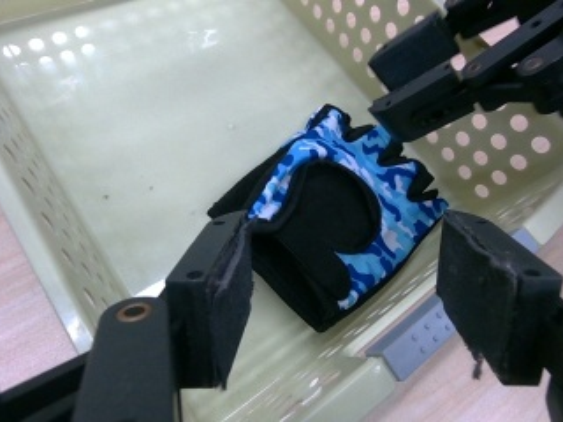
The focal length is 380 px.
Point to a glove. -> (329, 224)
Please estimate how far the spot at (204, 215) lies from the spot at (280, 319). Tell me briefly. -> Close to 6.9 centimeters.
